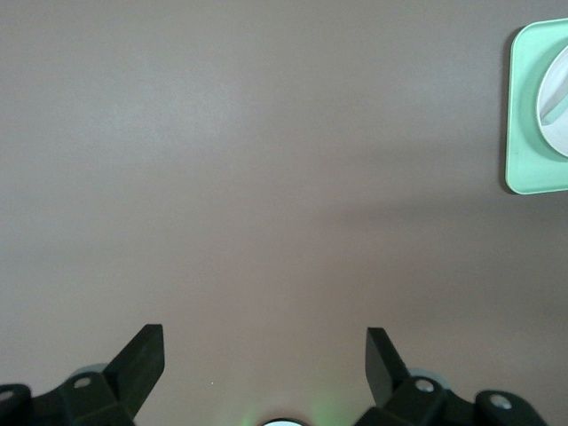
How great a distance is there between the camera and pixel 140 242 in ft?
2.003

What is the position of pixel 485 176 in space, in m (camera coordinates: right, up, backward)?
(0.338, 0.069, -0.580)

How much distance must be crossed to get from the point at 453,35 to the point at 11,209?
2.597 feet

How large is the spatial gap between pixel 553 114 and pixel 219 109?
0.535 m

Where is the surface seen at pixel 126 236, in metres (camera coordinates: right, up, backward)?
(-0.284, -0.035, -0.608)

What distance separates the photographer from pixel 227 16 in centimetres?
52.4

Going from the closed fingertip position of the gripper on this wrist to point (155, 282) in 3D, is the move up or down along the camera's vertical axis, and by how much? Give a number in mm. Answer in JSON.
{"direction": "down", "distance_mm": 58}

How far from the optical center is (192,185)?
23.07 inches

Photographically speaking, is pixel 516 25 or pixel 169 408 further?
pixel 169 408

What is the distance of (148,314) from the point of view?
0.643 m

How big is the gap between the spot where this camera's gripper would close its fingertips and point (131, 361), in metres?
0.064

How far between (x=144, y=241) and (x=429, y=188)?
506 millimetres

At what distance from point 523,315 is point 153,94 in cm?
76.5

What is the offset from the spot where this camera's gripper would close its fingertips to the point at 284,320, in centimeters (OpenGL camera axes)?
(0.6, -13.3, -47.9)

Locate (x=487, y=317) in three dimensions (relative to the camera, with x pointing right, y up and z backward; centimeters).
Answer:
(37.7, -18.9, -64.0)

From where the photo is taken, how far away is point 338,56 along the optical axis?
537mm

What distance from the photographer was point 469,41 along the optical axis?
0.532m

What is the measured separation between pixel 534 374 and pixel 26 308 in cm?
98.5

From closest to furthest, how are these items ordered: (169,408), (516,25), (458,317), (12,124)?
(516,25)
(12,124)
(458,317)
(169,408)

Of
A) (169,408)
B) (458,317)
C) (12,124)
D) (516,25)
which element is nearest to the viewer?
(516,25)

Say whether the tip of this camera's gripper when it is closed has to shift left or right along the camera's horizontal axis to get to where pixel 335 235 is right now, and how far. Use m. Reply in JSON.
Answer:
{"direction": "right", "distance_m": 0.095}

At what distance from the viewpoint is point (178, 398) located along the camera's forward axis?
686 millimetres

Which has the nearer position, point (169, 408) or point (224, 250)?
point (224, 250)

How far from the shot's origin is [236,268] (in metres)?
0.620

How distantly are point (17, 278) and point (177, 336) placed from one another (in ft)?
1.020

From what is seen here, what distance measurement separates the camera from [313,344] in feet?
2.149

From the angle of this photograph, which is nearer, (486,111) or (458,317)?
(486,111)
